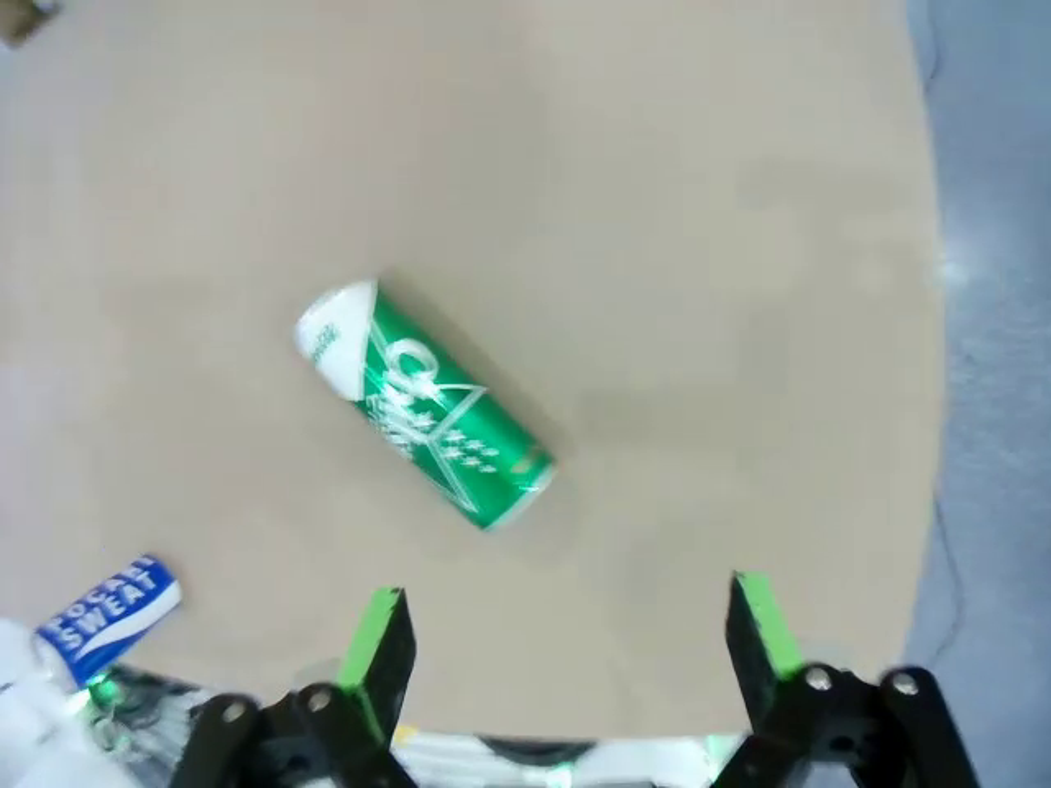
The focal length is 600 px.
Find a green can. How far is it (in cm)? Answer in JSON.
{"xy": [432, 411], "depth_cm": 24.5}
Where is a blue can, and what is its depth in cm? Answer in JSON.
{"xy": [89, 636], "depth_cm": 29.2}
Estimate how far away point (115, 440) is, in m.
0.348
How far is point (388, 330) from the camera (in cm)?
24.5
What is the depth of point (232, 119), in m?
0.268
